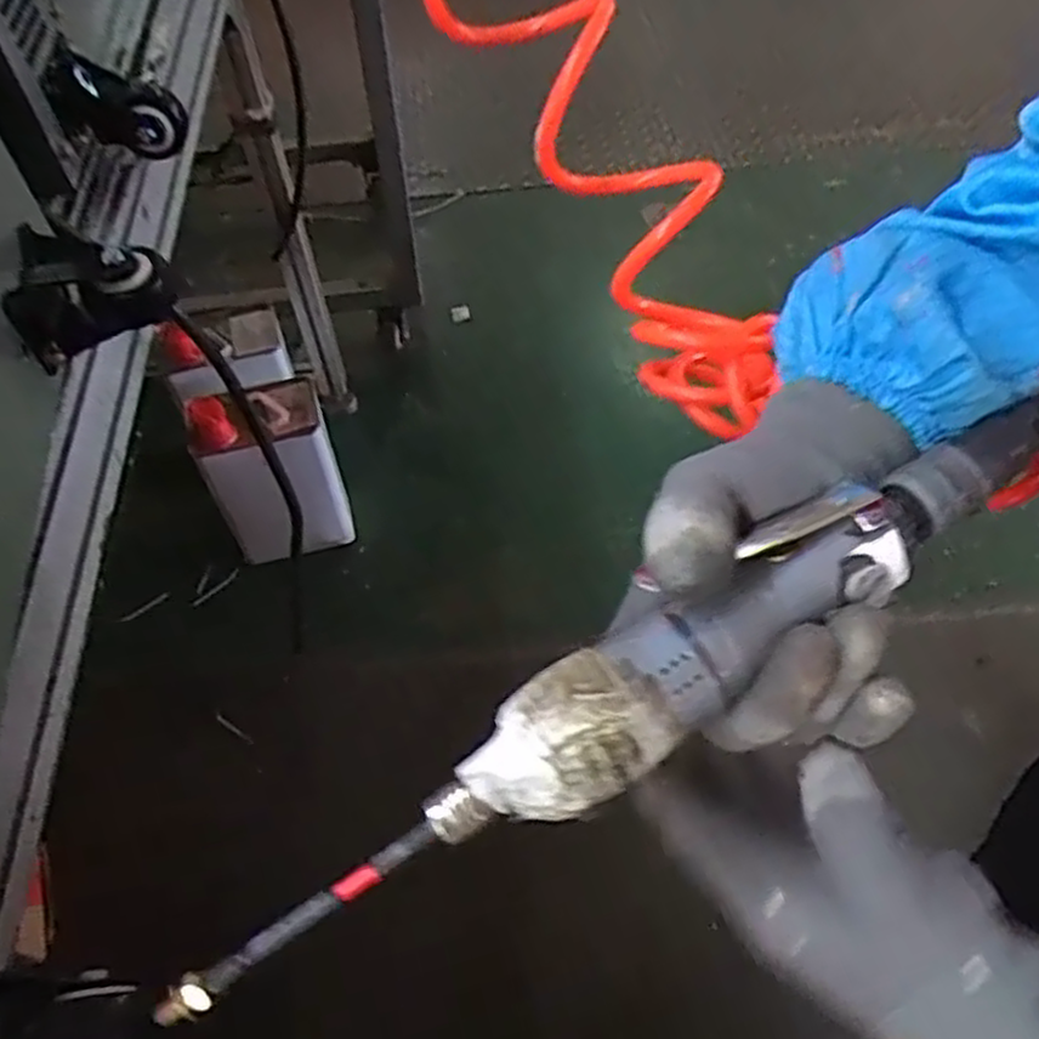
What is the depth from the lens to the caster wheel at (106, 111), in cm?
61.7
